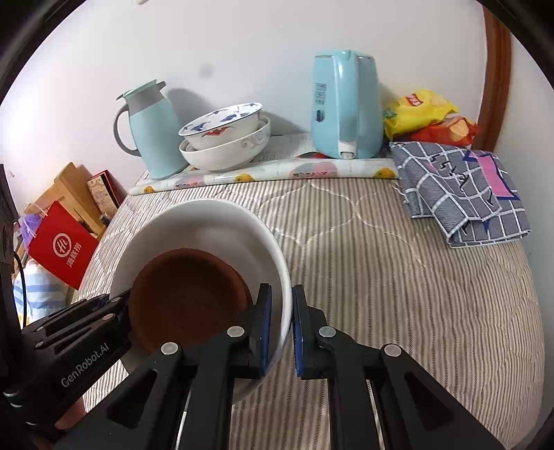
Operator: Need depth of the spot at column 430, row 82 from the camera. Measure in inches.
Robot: 12.2 in
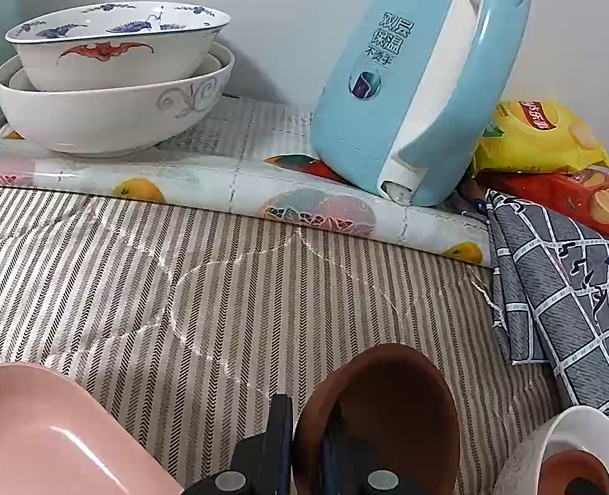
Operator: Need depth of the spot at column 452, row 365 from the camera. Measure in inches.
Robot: 9.1 in
